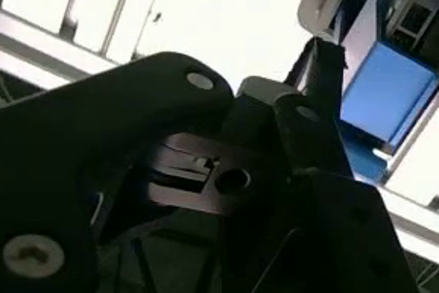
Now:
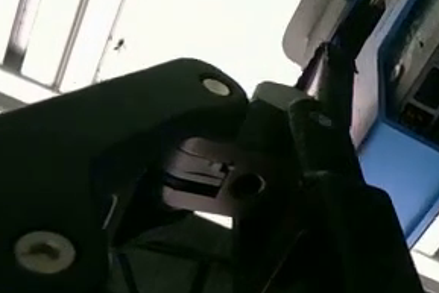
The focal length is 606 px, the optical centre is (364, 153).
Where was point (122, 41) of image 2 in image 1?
[159, 15]
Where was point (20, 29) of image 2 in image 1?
[73, 5]
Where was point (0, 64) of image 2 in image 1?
[57, 34]
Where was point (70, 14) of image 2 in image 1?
out of view
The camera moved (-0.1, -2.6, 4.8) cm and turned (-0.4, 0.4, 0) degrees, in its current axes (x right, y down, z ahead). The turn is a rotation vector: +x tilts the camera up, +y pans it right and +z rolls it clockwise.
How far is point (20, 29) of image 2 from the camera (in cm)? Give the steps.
Same point in image 1: (73, 5)
Lens distortion: too large to triangulate
Estimated depth ≈ 27.4 cm
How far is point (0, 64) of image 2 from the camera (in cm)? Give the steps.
Same point in image 1: (57, 34)
Lens distortion: too large to triangulate
Estimated depth ≈ 28.2 cm
